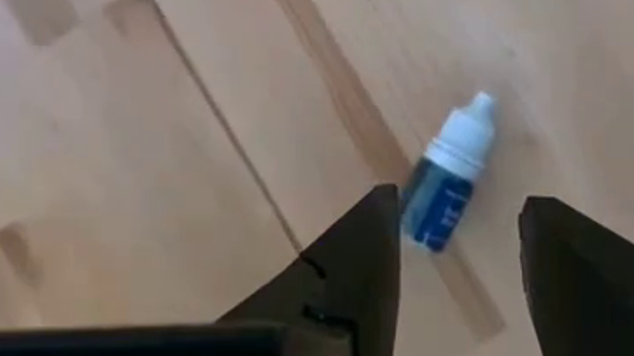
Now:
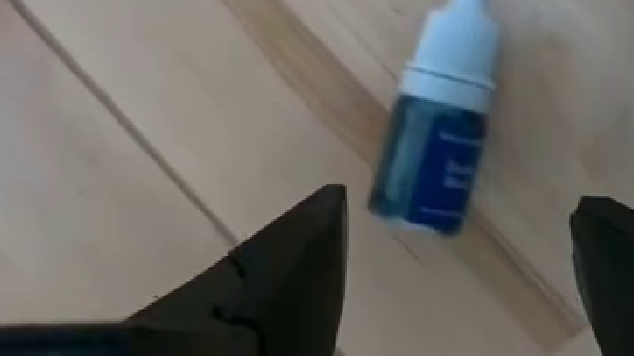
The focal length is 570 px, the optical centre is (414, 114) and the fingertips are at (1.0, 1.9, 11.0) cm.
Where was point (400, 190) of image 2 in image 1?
[413, 220]
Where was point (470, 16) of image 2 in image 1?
[479, 120]
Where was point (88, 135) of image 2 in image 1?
[198, 130]
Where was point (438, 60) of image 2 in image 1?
[453, 143]
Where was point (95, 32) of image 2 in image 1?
[219, 61]
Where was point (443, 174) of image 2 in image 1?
[442, 216]
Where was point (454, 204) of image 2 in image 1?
[444, 234]
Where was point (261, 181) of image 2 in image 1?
[314, 188]
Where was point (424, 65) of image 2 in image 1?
[444, 144]
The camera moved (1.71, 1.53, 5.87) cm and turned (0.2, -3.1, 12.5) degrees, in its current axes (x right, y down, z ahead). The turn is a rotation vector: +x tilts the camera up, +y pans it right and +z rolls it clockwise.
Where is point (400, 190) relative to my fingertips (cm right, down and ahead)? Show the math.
Match in image 1: (413, 220)
Lens distortion: small
Corrected for the turn = (413, 220) rotated by (-0.2, 3.1, -12.5) degrees = (467, 217)
Parallax in x = 467 − 400 = 67 px
Pixels from centre = 467 − 414 = 53 px
Depth = (focal length × move right − pixels from centre × move ahead) / parallax = (570 × 1.71 − 53 × 5.87) / 67 = (974.7 − 311.11) / 67 = 663.59 / 67 = 9.9 cm
Right of the camera = (x − centre x) × depth / focal length = (400 − 414) × 9.9 / 570 = -0.2 cm
Down from the camera = (y − centre y) × depth / focal length = (190 − 114) × 9.9 / 570 = 1.3 cm
From the fingertips = (right, down, depth) − fingertips = (-0.2, 1.3, 9.9) − (1.0, 1.9, 11.0) = (-1.2, -0.6, -1.1) cm
Between the fingers? yes
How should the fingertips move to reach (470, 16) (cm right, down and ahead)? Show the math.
Match in image 1: (479, 120)
Lens distortion: small
Corrected for the turn = (479, 120) rotated by (-0.2, 3.1, -12.5) degrees = (510, 104)
Parallax in y = 104 − 16 = 88 px
Pixels from centre = 104 − 114 = -10 px
Depth = (focal length × move down − pixels from centre × move ahead) / parallax = (570 × 1.53 − (-10) × 5.87) / 88 = (872.1 − (-58.7)) / 88 = 930.8 / 88 = 10.6 cm
Right of the camera = (x − centre x) × depth / focal length = (470 − 414) × 10.6 / 570 = 1.0 cm
Down from the camera = (y − centre y) × depth / focal length = (16 − 114) × 10.6 / 570 = -1.8 cm
From the fingertips = (right, down, depth) − fingertips = (1.0, -1.8, 10.6) − (1.0, 1.9, 11.0) = (0.0, -3.7, -0.4) cm
Between the fingers? no
